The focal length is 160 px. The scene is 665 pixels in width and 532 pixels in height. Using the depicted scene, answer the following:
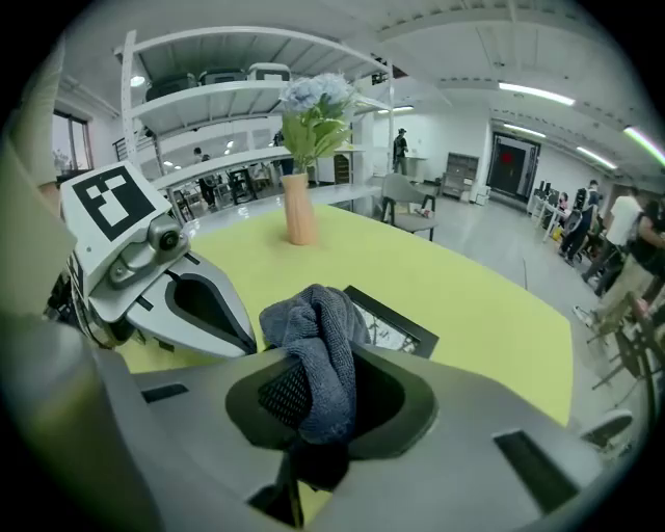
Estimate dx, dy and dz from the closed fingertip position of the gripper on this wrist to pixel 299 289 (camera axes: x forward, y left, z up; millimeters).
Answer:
(102, 40, 20)

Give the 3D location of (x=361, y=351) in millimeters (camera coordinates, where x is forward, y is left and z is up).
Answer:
(80, -15, -48)

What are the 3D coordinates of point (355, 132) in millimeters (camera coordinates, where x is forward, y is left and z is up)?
(1535, -258, 1580)

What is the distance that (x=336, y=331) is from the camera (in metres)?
0.086

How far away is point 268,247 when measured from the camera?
30.6 cm

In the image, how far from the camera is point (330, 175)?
151.32 inches

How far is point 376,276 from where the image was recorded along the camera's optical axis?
0.223 meters

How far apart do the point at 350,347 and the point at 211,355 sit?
103 millimetres

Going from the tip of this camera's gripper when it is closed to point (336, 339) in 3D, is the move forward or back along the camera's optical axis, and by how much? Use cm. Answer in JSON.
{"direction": "back", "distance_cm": 2.4}

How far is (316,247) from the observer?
0.962 ft

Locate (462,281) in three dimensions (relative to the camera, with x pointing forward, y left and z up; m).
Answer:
(0.200, -0.197, -0.025)

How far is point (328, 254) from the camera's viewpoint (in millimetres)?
275

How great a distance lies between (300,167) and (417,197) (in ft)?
4.790

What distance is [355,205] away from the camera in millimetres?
2212

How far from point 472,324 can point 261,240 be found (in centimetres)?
40.2

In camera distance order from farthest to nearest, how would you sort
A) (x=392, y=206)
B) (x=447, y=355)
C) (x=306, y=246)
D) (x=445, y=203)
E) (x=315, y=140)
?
(x=445, y=203), (x=392, y=206), (x=306, y=246), (x=315, y=140), (x=447, y=355)

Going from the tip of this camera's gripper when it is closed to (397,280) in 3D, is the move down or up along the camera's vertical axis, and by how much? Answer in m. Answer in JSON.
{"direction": "up", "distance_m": 0.031}

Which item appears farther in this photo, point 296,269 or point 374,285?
point 296,269

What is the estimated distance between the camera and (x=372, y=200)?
6.989 ft

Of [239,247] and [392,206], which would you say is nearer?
[239,247]

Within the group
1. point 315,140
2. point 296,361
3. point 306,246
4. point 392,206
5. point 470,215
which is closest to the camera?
point 296,361

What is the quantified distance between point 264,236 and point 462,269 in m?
0.413

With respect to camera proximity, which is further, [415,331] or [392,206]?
[392,206]

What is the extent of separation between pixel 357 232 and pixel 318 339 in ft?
0.937

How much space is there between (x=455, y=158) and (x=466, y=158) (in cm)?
28.5

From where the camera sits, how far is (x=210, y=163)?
62.0 centimetres

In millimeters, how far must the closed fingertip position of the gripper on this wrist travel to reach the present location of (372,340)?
56
